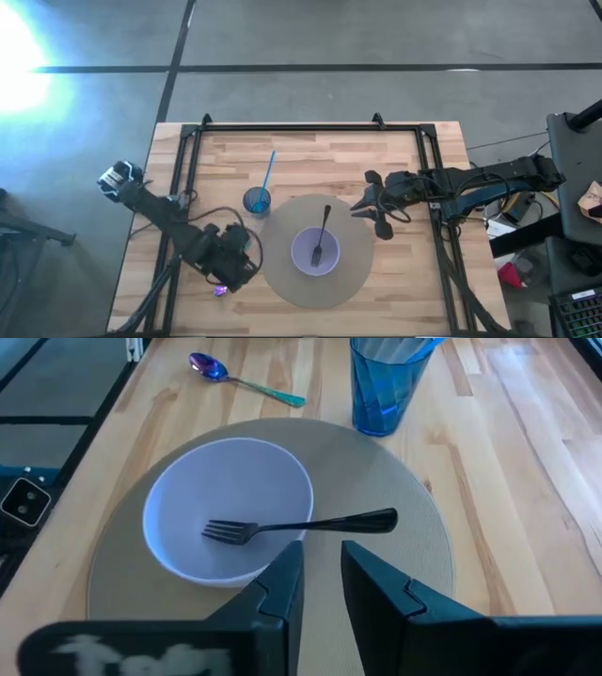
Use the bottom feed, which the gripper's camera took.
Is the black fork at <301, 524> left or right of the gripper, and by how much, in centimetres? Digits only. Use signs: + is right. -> -0.9
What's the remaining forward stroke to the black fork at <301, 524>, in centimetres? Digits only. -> 13.8
